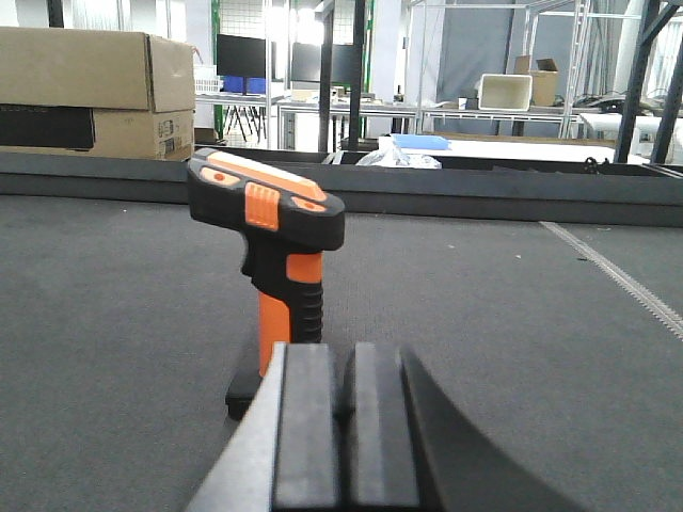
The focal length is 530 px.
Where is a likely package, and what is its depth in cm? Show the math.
Pixel: (89, 93)
Endpoints: (93, 155), (99, 31)
Size in pixels = √((99 - 93)² + (155 - 31)²) = 124 px
Real size ≈ 22.0 cm
Depth = focal length × real size / size in pixels = 530 × 22.0 / 124 = 94.0 cm
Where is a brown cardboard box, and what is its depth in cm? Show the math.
Pixel: (53, 66)
Endpoints: (95, 107), (99, 31)
Size in pixels = √((99 - 95)² + (107 - 31)²) = 76 px
Real size ≈ 13.0 cm
Depth = focal length × real size / size in pixels = 530 × 13.0 / 76 = 90.7 cm
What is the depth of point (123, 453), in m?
0.351
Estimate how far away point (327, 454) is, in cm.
8.3
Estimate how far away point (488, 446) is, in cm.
8.3
